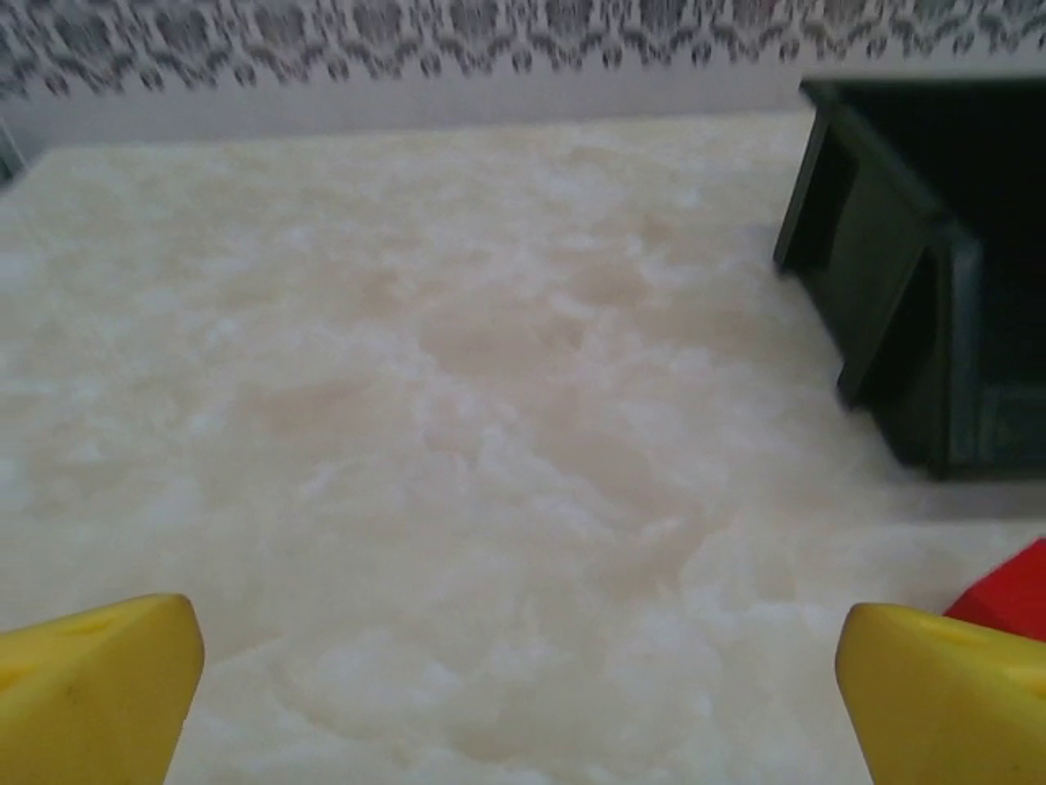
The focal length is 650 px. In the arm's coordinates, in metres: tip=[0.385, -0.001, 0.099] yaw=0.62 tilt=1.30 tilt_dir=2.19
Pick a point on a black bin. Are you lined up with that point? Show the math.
Black bin: at (916, 280)
Going straight down, the gripper lands: below the picture
Offset right in the picture: about 0.121 m
Offset up in the picture: about 0.121 m
Picture right, in the arm's axes = (cos(yaw), sin(yaw)) = (cos(0.62), sin(0.62)) = (0.814, 0.581)
Picture up, in the arm's axes = (-sin(yaw), cos(yaw)) = (-0.581, 0.814)
Move = offset right * picture right + offset up * picture up = 0.121 * (0.814, 0.581) + 0.121 * (-0.581, 0.814) = (0.028, 0.169) m
New position = tip + move = (0.385, -0.001) + (0.028, 0.169) = (0.413, 0.168) m
Distance to move = sqrt(0.028^2 + 0.169^2) = 0.171 m
Lined up (within 0.02 m)? 0.171 >= 0.02, so no
